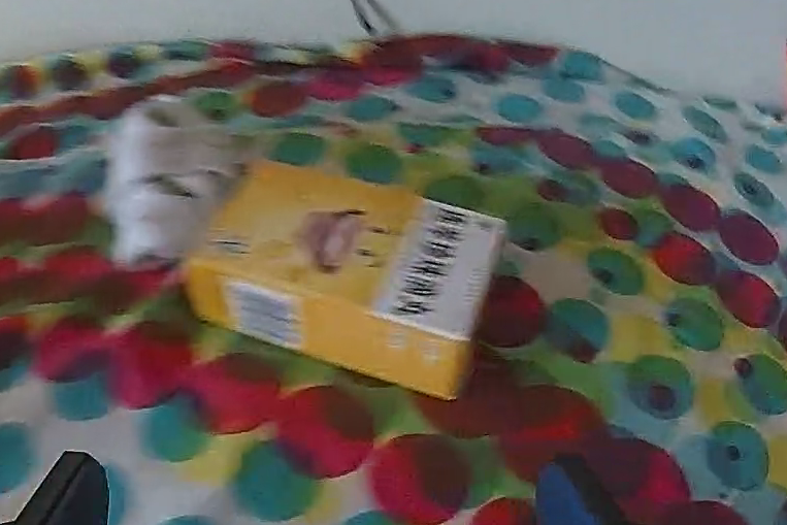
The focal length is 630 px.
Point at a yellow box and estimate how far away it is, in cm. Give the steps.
Location: (366, 276)
Endpoints: (211, 226), (479, 312)
Size in the image = sqrt((479 - 211)**2 + (312 - 226)**2) = 281 px
Physical size ~ 8.4 cm
Distance = focal length * physical size / size in the image = 630 * 8.4 / 281 = 18.8 cm
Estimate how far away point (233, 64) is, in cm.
31.0
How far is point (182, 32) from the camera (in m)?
0.307
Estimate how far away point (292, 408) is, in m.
0.183
